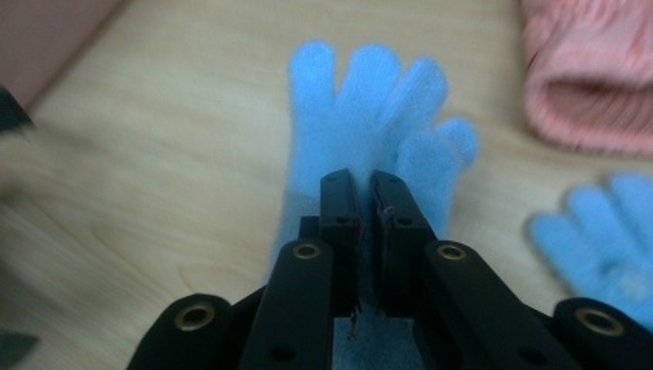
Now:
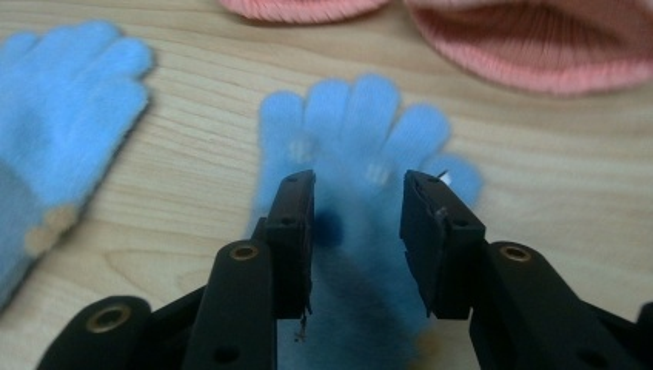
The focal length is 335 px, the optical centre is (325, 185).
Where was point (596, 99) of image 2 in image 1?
out of view
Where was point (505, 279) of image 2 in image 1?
on the gripper
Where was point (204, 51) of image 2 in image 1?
[501, 170]
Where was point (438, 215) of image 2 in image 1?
on the gripper
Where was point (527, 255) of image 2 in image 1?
on the gripper
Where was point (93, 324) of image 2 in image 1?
on the gripper
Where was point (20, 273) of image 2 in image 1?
out of view
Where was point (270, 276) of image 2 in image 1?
on the gripper
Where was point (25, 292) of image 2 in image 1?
out of view
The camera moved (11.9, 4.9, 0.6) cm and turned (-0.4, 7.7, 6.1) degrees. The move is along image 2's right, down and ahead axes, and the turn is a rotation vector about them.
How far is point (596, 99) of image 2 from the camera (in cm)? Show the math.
Match in image 1: out of view, so can't triangulate
Depth ≈ 13.9 cm
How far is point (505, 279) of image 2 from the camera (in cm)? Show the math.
Match in image 1: it moves with the camera, so can't triangulate
Depth ≈ 6.0 cm
